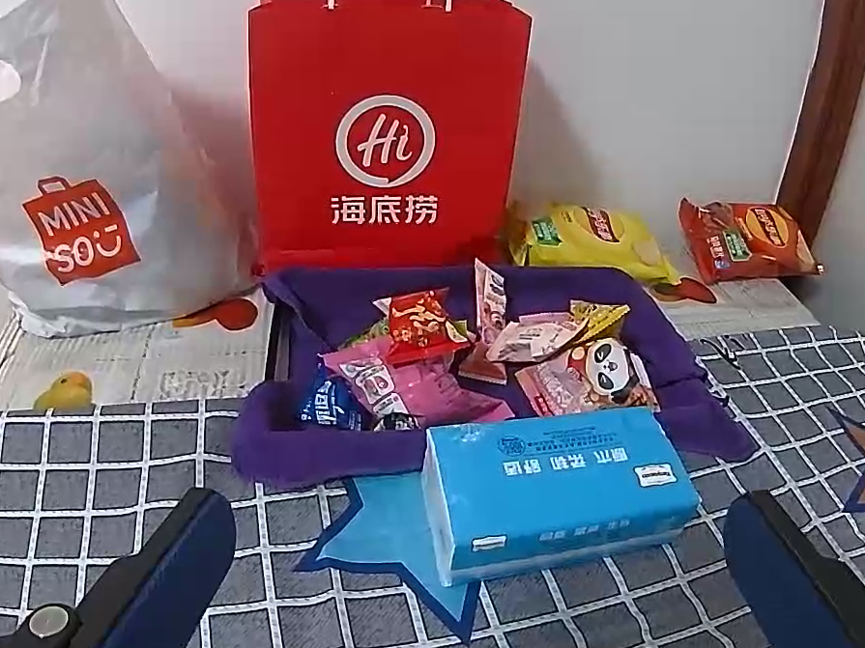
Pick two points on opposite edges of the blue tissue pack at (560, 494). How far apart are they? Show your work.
True span ≈ 9.2 cm
Endpoints: (547, 417), (572, 562)
Apparent span = √((572 - 547)² + (562 - 417)²) = 147 px
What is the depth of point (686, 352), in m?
0.474
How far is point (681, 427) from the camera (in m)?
0.427
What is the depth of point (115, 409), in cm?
38.8
